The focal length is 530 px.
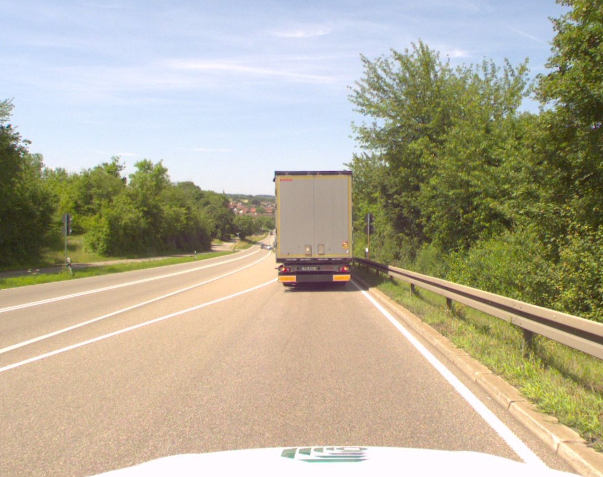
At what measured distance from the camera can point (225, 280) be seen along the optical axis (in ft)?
79.8

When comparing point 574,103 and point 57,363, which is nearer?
point 57,363

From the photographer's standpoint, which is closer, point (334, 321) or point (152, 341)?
point (152, 341)

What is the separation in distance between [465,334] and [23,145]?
35.0 metres

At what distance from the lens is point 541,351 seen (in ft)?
21.6

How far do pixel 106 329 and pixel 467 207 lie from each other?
1426 cm

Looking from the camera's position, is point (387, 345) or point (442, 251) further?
point (442, 251)

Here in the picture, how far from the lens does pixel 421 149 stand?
23050mm

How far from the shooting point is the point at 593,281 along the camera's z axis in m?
8.91

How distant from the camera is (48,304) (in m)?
14.9

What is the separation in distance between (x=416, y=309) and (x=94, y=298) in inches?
403

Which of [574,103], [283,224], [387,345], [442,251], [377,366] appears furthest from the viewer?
[442,251]

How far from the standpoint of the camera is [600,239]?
9068mm

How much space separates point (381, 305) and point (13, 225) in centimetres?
3463

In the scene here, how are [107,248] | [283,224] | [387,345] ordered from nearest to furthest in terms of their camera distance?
[387,345] < [283,224] < [107,248]

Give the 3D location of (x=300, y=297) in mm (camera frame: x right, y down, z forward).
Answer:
(-7, 1721, 15596)

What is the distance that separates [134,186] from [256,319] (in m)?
61.1

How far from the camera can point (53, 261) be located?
4640 centimetres

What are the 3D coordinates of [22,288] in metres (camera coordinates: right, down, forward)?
(-10.57, 1.91, 20.63)

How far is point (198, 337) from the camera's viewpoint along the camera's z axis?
8967mm

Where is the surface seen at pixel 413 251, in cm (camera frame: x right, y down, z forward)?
(580, 69, 2728)

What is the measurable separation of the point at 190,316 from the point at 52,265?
109 ft

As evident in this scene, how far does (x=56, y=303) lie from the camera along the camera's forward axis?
49.4ft
